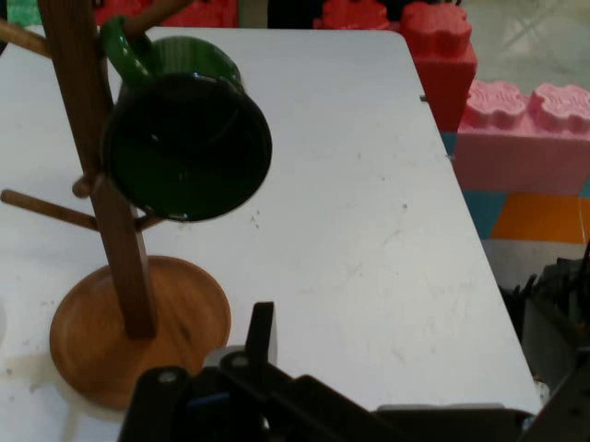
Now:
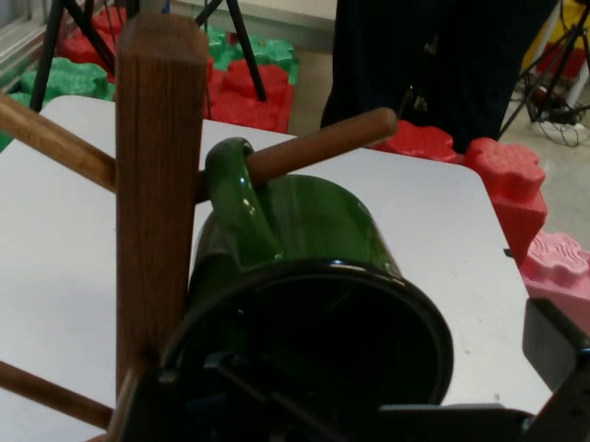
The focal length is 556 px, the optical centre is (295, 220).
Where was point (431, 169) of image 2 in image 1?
[360, 39]
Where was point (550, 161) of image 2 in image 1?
[513, 18]
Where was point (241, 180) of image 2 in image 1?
[120, 38]
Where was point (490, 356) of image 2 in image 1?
[403, 179]
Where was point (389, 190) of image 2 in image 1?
[322, 63]
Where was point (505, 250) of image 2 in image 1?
[421, 97]
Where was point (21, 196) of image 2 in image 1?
[7, 116]
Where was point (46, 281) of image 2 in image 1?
[42, 177]
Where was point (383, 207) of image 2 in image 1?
[316, 79]
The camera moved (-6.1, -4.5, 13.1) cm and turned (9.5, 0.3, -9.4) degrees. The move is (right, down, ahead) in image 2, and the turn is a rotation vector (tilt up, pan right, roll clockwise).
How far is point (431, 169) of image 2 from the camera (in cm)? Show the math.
Match in image 1: (360, 39)
Lens distortion: small
With the camera's turn undone = (360, 39) rotated by (-9.5, -0.3, 9.4) degrees = (375, 148)
Parallax in x = 375 - 431 = -56 px
Pixels from centre = 375 - 295 = 80 px
Depth = (focal length × move right - pixels from centre × move ahead) / parallax = (556 × (-6.1) - 80 × 13.1) / (-56) = (-3391.6 - 1048) / (-56) = -4439.6 / (-56) = 79.3 cm
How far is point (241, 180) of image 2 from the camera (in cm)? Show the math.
Match in image 1: (120, 38)
Lens distortion: small
With the camera's turn undone = (120, 38) rotated by (-9.5, -0.3, 9.4) degrees = (148, 110)
Parallax in x = 148 - 241 = -93 px
Pixels from centre = 148 - 295 = -147 px
Depth = (focal length × move right - pixels from centre × move ahead) / parallax = (556 × (-6.1) - (-147) × 13.1) / (-93) = (-3391.6 - (-1925.7)) / (-93) = -1465.9 / (-93) = 15.8 cm
